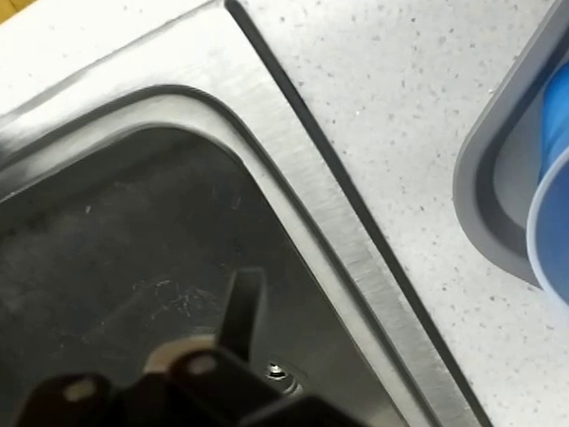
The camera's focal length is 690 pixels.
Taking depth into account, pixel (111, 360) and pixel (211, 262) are 153 mm apart.
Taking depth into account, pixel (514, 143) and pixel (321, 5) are 116 mm apart.
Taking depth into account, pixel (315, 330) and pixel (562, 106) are 219 mm apart.
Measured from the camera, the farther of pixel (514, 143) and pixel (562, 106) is pixel (514, 143).
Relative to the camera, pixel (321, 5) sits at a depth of 333 mm.
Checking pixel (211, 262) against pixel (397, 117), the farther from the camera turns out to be pixel (211, 262).
